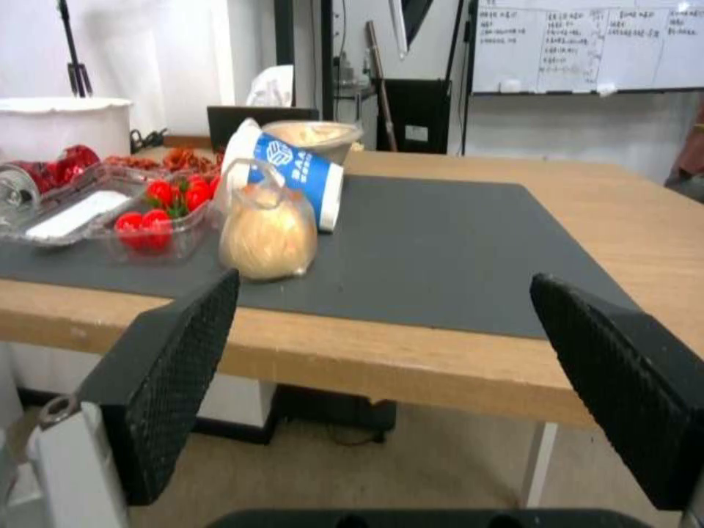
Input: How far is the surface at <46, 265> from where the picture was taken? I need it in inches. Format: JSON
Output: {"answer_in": 12.6}
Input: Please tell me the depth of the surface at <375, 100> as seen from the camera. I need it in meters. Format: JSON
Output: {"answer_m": 2.614}
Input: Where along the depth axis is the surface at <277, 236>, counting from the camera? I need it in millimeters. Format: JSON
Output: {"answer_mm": 275}
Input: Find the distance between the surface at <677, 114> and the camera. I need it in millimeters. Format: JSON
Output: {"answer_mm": 2439}
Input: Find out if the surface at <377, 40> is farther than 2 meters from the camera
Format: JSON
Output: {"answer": true}
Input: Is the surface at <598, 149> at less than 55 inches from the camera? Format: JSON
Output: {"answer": false}
